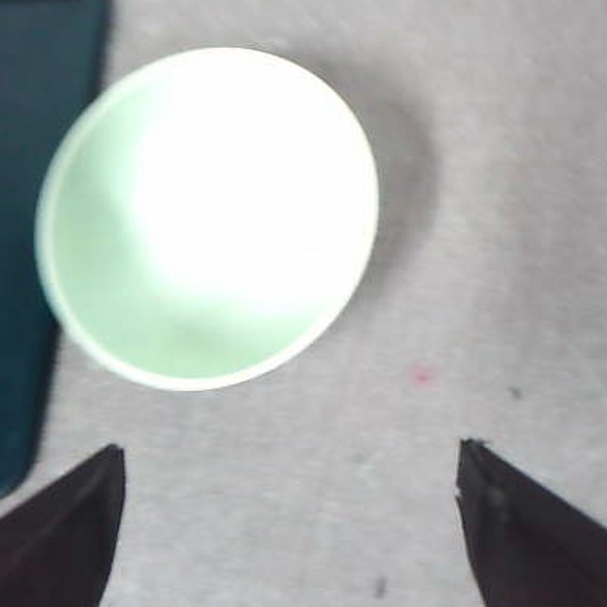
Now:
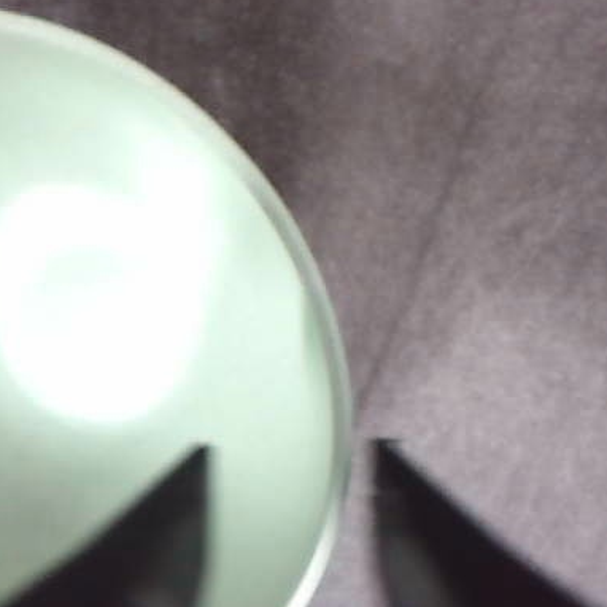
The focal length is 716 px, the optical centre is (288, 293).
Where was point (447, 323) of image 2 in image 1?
[429, 216]
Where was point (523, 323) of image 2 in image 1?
[469, 210]
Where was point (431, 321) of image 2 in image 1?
[421, 216]
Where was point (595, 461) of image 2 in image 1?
[520, 280]
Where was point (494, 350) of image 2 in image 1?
[456, 227]
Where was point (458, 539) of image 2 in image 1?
on the gripper
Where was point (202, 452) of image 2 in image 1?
on the gripper
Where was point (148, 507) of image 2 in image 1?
on the gripper
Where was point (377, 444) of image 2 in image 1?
on the gripper
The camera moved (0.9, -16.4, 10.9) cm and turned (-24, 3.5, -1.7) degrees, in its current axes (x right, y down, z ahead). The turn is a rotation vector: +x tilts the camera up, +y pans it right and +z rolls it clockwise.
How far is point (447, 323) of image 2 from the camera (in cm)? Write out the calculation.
Same point in image 1: (429, 216)
Lens distortion: small
Without the rotation = (429, 216) rotated by (24, -3.5, 1.7) degrees = (408, -115)
Parallax in y = -115 − 323 = -438 px
Pixels from centre = -115 − 293 = -408 px
Depth = (focal length × move down − pixels from centre × move ahead) ÷ parallax = (716 × (-16.4) − (-408) × 10.9) ÷ (-438) = (-11742.4 − (-4447.2)) ÷ (-438) = -7295.2 ÷ (-438) = 16.7 cm
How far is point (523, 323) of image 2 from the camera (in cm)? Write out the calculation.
Same point in image 1: (469, 210)
Lens distortion: small
Without the rotation = (469, 210) rotated by (24, -3.5, 1.7) degrees = (454, -121)
Parallax in y = -121 − 323 = -444 px
Pixels from centre = -121 − 293 = -414 px
Depth = (focal length × move down − pixels from centre × move ahead) ÷ parallax = (716 × (-16.4) − (-414) × 10.9) ÷ (-444) = (-11742.4 − (-4512.6)) ÷ (-444) = -7229.8 ÷ (-444) = 16.3 cm
